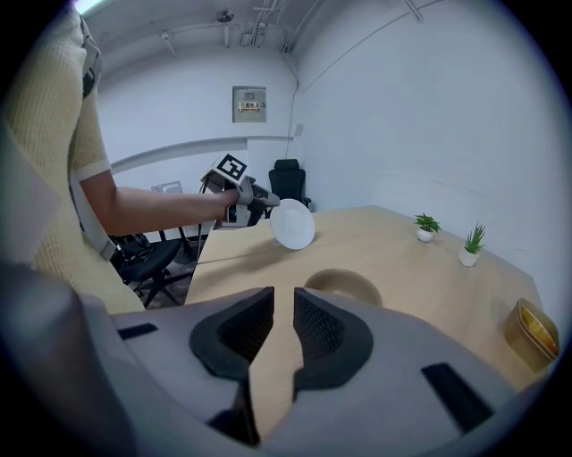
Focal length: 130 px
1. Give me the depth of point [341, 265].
around 1.0 feet
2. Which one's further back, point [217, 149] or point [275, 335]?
point [217, 149]
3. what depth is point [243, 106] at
around 4.7 feet
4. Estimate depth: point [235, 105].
around 4.6 feet
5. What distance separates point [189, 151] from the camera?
around 4.8 feet
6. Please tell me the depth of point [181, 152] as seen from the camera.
around 4.7 feet
